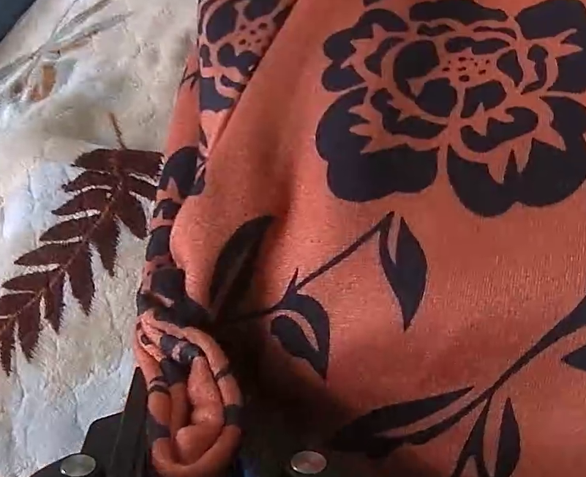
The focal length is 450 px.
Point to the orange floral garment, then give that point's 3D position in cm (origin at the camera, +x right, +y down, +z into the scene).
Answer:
(472,183), at (3.9, -1.2, 9.2)

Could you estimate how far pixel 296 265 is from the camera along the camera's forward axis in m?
0.105

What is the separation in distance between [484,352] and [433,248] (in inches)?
0.92

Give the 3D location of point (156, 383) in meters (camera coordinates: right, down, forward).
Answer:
(-0.032, 0.035, 0.100)

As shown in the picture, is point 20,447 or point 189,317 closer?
point 189,317

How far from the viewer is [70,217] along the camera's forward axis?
0.195m

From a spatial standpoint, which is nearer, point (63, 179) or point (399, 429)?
point (399, 429)

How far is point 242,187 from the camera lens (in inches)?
4.44

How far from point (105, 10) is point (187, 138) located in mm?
221

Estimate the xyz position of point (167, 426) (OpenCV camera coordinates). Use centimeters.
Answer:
(-2.6, 4.1, 8.9)

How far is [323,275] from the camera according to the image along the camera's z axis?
0.331 feet

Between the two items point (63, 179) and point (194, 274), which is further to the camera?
point (63, 179)

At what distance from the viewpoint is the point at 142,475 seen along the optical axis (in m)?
0.073

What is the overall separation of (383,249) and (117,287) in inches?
4.65

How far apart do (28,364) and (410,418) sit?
16.6 cm

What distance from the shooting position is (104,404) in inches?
5.97

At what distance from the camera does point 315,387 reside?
0.322 ft

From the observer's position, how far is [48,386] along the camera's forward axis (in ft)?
0.531
